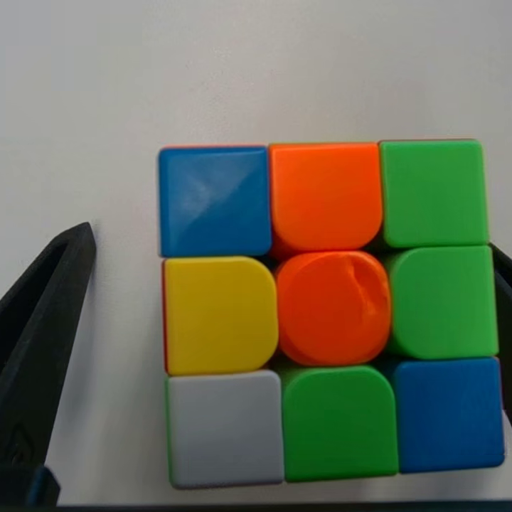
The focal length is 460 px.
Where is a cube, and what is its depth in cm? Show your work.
Pixel: (328, 312)
Endpoints: (331, 251), (337, 365)
Span in the image = sqrt((337 - 331)^2 + (365 - 251)^2) = 114 px
True span ≈ 1.8 cm
Depth = focal length * true span / span in the image = 460 * 1.8 / 114 = 7.3 cm
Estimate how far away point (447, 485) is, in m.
0.134
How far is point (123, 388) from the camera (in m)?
0.131
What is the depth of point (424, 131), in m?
0.140
